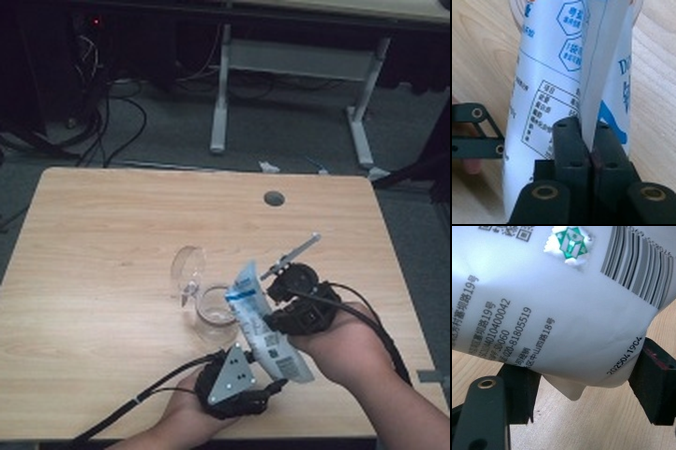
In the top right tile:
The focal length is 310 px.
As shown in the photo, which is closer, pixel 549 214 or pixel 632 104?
pixel 549 214

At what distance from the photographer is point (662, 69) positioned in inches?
10.59

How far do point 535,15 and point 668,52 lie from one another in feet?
0.58

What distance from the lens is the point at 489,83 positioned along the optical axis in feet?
0.88

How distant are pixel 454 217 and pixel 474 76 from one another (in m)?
0.12

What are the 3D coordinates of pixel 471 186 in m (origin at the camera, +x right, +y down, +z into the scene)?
(-0.079, 0.063, 0.257)

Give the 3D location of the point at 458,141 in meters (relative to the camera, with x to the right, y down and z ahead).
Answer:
(-0.055, 0.016, 0.160)

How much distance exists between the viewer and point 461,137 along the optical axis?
6.43 inches

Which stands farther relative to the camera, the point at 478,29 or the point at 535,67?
the point at 478,29

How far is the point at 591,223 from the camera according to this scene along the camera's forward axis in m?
0.08

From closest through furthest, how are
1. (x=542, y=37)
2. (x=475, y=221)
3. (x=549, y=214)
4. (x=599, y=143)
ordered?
(x=549, y=214), (x=599, y=143), (x=542, y=37), (x=475, y=221)

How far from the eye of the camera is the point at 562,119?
0.13 metres

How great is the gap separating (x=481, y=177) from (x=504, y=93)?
0.07 metres

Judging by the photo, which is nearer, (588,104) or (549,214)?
(549,214)

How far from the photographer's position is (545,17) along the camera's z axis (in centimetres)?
12.4

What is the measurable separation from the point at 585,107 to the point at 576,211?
3.7 centimetres

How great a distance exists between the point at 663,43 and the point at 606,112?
0.17 metres

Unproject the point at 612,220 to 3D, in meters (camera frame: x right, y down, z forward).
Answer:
(0.013, 0.029, 0.080)

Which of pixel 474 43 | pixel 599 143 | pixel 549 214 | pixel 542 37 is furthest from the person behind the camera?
pixel 474 43

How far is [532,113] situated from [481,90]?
0.479ft

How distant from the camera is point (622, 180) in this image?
0.259ft

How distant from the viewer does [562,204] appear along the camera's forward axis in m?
0.07

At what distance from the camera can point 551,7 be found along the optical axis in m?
0.12
